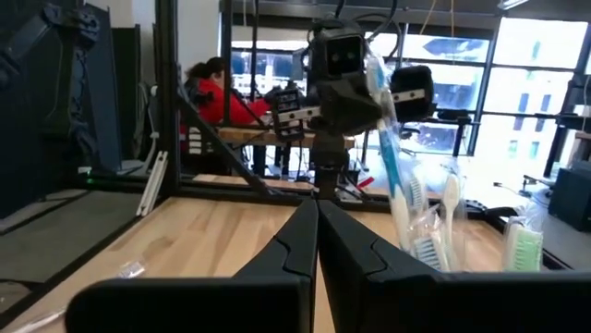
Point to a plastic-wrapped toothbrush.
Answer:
(388, 139)

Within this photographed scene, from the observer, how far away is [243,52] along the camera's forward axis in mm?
3493

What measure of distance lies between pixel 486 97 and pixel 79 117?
16.558ft

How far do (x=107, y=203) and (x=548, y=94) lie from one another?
547.8cm

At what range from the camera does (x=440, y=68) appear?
14.536 feet

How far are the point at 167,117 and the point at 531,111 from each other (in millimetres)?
5253

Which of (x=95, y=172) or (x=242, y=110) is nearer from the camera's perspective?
(x=95, y=172)

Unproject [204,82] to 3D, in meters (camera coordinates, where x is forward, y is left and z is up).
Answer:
(1.930, 0.572, 0.518)

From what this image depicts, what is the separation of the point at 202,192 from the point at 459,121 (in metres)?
4.347

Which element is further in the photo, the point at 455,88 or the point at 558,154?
the point at 455,88

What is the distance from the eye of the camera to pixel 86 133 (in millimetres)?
695

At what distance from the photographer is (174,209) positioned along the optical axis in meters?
0.639

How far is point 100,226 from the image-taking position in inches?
21.62

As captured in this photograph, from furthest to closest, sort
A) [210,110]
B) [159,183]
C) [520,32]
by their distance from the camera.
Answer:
[520,32] > [210,110] > [159,183]

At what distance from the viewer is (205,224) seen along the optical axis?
0.582 meters

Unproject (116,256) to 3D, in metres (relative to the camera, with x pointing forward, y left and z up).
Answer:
(0.457, 0.271, -0.142)

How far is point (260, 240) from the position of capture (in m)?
0.538

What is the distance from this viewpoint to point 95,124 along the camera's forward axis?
3006 mm
